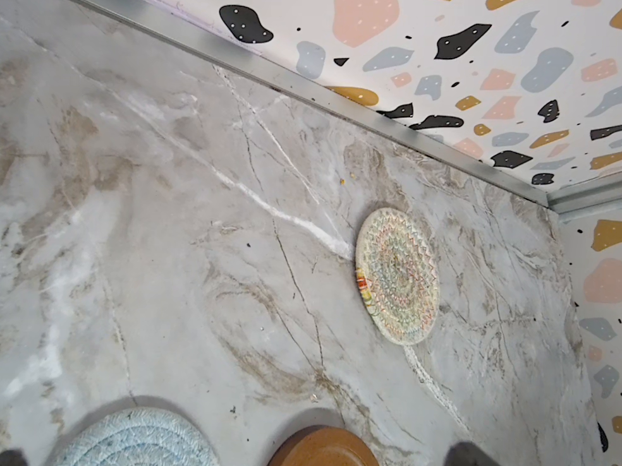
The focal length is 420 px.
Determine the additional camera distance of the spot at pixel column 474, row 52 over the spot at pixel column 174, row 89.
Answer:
12.6 centimeters.
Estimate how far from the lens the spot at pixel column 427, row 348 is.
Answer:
39.1 centimeters.
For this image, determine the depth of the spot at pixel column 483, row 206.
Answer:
52.1 centimeters.
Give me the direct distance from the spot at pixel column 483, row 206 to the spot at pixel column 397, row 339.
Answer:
22.9 centimeters.
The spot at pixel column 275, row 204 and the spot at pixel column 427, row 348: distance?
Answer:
18.7 centimeters.
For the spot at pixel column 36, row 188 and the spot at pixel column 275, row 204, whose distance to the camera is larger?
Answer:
The spot at pixel column 275, row 204.
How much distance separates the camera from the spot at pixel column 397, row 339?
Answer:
36.1 centimeters.
